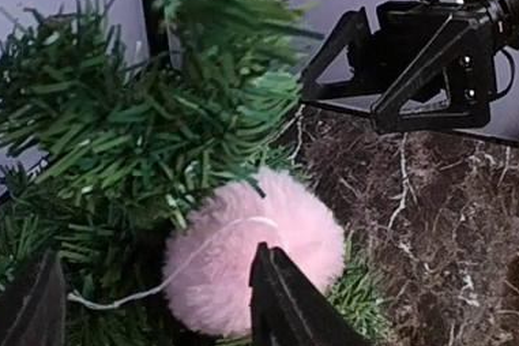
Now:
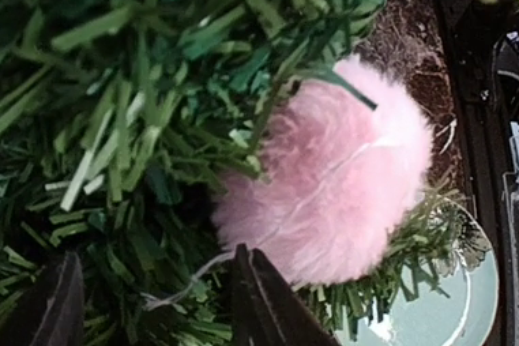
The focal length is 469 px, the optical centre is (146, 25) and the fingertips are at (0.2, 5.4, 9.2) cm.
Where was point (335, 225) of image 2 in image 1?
[218, 276]
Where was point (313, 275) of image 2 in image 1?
[202, 314]
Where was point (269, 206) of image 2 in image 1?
[182, 253]
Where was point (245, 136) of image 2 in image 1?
[182, 204]
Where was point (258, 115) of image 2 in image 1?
[192, 191]
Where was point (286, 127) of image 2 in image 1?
[207, 203]
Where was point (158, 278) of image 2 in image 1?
[111, 294]
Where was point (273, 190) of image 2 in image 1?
[187, 242]
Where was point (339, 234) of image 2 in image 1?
[221, 285]
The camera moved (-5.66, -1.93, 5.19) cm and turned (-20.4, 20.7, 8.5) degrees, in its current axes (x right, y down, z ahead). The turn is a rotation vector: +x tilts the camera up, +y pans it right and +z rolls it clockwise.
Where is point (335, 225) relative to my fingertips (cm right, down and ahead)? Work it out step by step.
Same point in image 1: (218, 276)
Lens distortion: noticeable, but triangulation still works here
Corrected for the turn = (218, 276) rotated by (20.4, -20.7, -8.5) degrees = (68, 88)
Disparity in x = 68 − 335 = -267 px
Pixels from centre = 68 − 146 = -78 px
Depth = (focal length × move right − pixels from centre × move ahead) ÷ disparity = (469 × (-5.66) − (-78) × 5.19) ÷ (-267) = (-2654.54 − (-404.82)) ÷ (-267) = -2249.72 ÷ (-267) = 8.4 cm
Right of the camera ≈ 3.8 cm
Down from the camera ≈ 4.1 cm
Offset = (right, down, depth) − fingertips = (3.8, 4.1, 8.4) − (0.2, 5.4, 9.2) = (3.6, -1.3, -0.8) cm
Is that point where the fingertips would close? maybe
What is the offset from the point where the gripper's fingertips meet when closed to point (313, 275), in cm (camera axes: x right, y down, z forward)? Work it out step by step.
Same point in image 1: (202, 314)
Lens distortion: noticeable, but triangulation still works here
Corrected for the turn = (202, 314) rotated by (20.4, -20.7, -8.5) degrees = (59, 121)
Disparity in x = 59 − 313 = -254 px
Pixels from centre = 59 − 146 = -87 px
Depth = (focal length × move right − pixels from centre × move ahead) ÷ disparity = (469 × (-5.66) − (-87) × 5.19) ÷ (-254) = (-2654.54 − (-451.53)) ÷ (-254) = -2203.01 ÷ (-254) = 8.7 cm
Right of the camera ≈ 3.6 cm
Down from the camera ≈ 5.4 cm
Offset = (right, down, depth) − fingertips = (3.6, 5.4, 8.7) − (0.2, 5.4, 9.2) = (3.4, 0.0, -0.5) cm
Is that point where the fingertips would close? maybe
